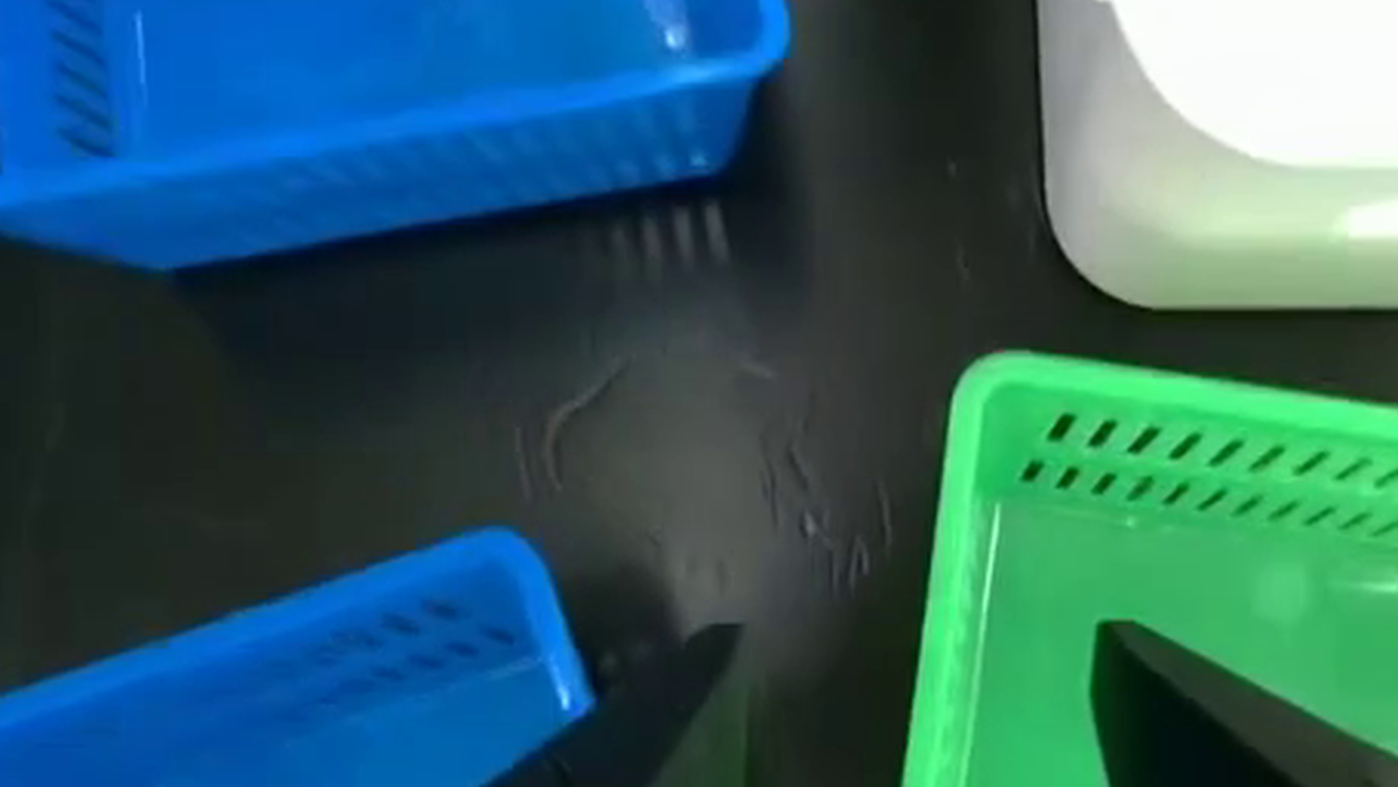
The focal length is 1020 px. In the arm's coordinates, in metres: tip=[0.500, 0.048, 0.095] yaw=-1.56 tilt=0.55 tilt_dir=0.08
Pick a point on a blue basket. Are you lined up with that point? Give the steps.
Blue basket: at (247, 763)
Where the gripper would land: (922, 691)
Error right in the image ≈ -0.131 m
Error up in the image ≈ -0.015 m
Image right, in the arm's axes = (cos(yaw), sin(yaw)) = (cos(-1.56), sin(-1.56)) = (0.011, -1.000)
Image up, in the arm's axes = (-sin(yaw), cos(yaw)) = (1.000, 0.011)
Move = error right × image right + error up × image up = -0.131 × (0.011, -1.000) + (-0.015) × (1.000, 0.011) = (-0.016, 0.131) m
Goal = tip + move = (0.500, 0.048) + (-0.016, 0.131) = (0.484, 0.179) m
Length of the move = √((-0.016)² + 0.131²) = 0.132 m
Lined up (within 0.02 m)? 0.132 ≥ 0.02, so no
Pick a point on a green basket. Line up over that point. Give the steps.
Green basket: at (1319, 576)
Where the gripper would land: (922, 691)
Error right in the image ≈ 0.080 m
Error up in the image ≈ 0.024 m
Image right, in the arm's axes = (cos(yaw), sin(yaw)) = (cos(-1.56), sin(-1.56)) = (0.011, -1.000)
Image up, in the arm's axes = (-sin(yaw), cos(yaw)) = (1.000, 0.011)
Move = error right × image right + error up × image up = 0.080 × (0.011, -1.000) + 0.024 × (1.000, 0.011) = (0.025, -0.080) m
Goal = tip + move = (0.500, 0.048) + (0.025, -0.080) = (0.525, -0.032) m
Length of the move = √(0.025² + (-0.080)²) = 0.084 m
Lined up already (within 0.02 m)? 0.084 ≥ 0.02, so no
